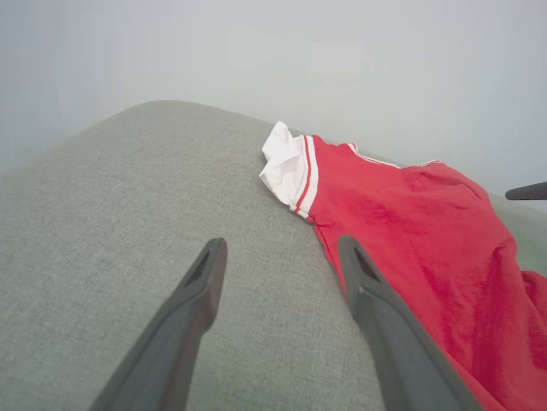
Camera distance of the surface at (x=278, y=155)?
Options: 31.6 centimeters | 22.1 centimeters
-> 31.6 centimeters
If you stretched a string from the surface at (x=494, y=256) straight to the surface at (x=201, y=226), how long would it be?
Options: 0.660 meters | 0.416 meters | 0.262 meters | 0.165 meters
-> 0.262 meters
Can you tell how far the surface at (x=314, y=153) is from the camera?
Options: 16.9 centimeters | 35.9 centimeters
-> 35.9 centimeters
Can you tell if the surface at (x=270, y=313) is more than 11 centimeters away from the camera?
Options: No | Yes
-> Yes
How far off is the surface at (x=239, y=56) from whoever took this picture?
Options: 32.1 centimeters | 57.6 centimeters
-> 57.6 centimeters
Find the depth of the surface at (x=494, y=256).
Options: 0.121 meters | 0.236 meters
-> 0.236 meters
